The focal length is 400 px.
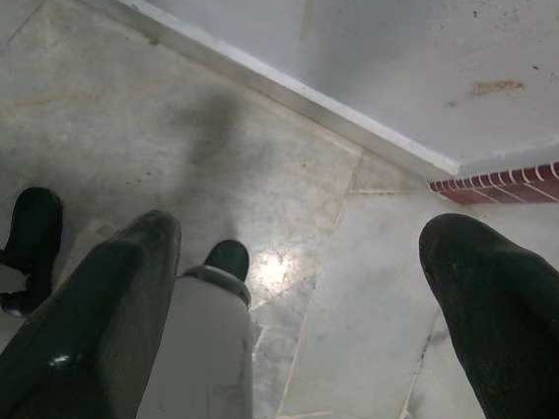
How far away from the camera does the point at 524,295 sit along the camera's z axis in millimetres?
67

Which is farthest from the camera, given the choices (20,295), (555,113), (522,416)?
(20,295)

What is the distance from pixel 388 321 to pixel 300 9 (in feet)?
1.635

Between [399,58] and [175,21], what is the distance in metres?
0.308

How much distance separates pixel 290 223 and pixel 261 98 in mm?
204

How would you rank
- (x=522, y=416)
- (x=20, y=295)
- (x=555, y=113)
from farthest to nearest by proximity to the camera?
(x=20, y=295)
(x=555, y=113)
(x=522, y=416)

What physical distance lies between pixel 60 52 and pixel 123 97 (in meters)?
0.117

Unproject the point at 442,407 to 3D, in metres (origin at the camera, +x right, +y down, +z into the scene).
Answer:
(0.268, 0.327, 0.671)

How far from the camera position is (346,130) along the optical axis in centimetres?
61.3

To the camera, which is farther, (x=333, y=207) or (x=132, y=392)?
(x=333, y=207)

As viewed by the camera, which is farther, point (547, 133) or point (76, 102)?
point (76, 102)

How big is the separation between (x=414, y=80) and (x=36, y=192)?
1.824 feet

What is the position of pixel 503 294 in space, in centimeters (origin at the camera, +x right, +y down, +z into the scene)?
(3.8, 1.5, 7.0)

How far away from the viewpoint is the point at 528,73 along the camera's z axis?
0.307 meters

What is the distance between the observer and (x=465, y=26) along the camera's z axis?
0.944 feet

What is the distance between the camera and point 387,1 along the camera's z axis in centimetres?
29.9

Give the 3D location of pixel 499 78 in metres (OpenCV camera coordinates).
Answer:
(0.177, -0.106, 0.328)

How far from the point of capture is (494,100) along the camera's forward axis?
0.362 meters

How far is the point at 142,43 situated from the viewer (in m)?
0.616

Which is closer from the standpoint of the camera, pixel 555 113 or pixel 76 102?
pixel 555 113

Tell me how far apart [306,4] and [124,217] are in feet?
1.414

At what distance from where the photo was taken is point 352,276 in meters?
0.658

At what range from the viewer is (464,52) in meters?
0.317
